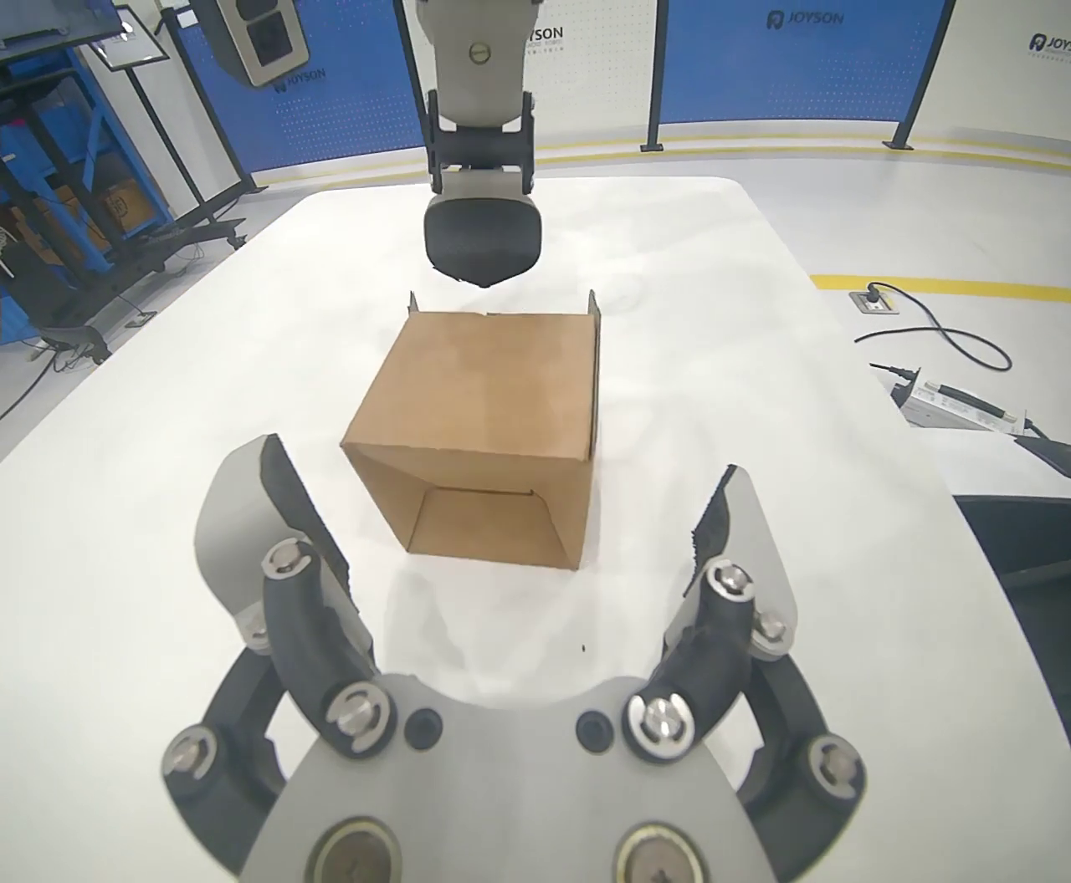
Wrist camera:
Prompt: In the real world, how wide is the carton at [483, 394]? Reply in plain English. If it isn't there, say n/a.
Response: The carton at [483, 394] is approximately 8.3 cm in width.

